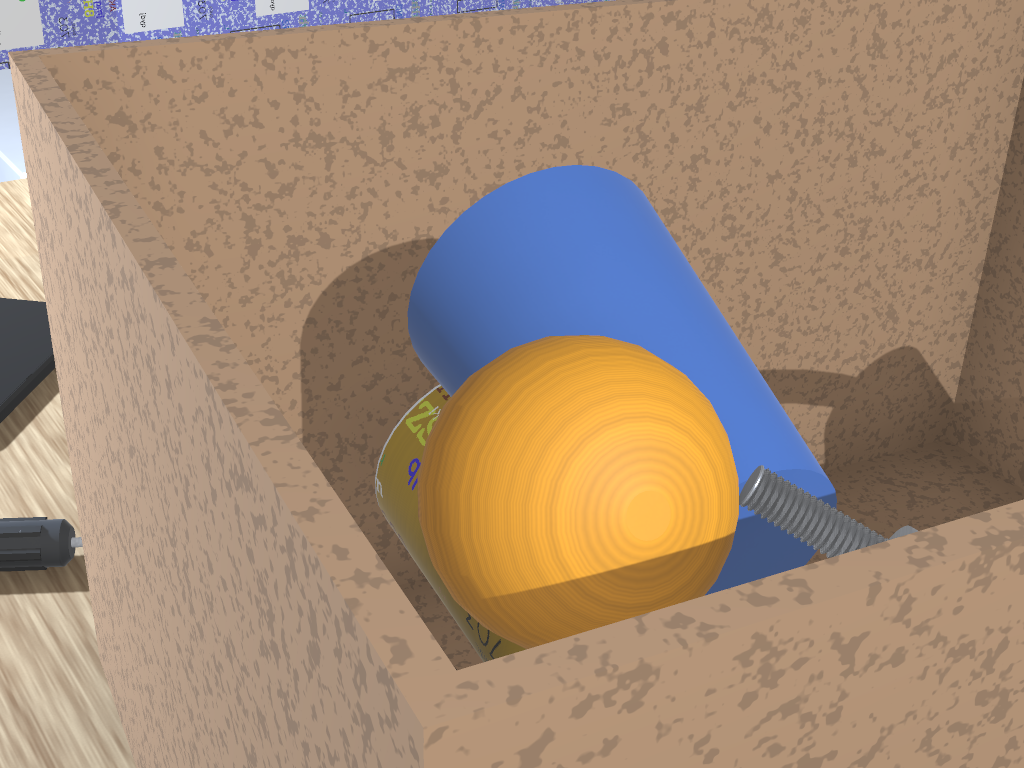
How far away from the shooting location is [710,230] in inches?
20.21

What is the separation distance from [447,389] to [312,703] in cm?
19.8

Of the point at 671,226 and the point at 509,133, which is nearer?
the point at 509,133

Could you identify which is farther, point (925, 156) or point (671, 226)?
point (925, 156)

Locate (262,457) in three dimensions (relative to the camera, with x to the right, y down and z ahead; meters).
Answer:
(-0.036, 0.011, 0.192)

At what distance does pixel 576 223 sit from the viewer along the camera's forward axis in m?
0.357

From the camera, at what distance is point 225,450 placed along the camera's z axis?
0.211 metres

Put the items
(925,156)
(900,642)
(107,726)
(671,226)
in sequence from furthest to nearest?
(925,156) → (671,226) → (107,726) → (900,642)

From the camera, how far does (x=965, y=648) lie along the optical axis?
0.606 ft

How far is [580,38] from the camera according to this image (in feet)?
1.480

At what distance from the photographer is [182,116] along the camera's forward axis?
0.402 metres

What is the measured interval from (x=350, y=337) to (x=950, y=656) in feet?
1.006

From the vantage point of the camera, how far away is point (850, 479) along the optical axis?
600mm

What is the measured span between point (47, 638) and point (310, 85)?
22.9cm

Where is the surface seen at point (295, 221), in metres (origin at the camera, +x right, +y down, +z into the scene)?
(-0.070, -0.053, 0.434)

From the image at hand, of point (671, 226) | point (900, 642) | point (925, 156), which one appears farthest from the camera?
point (925, 156)

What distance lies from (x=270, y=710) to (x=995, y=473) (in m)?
0.468

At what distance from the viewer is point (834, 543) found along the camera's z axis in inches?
10.83

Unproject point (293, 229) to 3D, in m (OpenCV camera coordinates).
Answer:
(-0.071, -0.050, 0.435)

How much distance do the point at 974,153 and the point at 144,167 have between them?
1.125 ft

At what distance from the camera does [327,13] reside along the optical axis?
3.503m

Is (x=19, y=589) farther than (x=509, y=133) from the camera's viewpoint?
Yes

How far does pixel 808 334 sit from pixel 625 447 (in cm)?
32.6
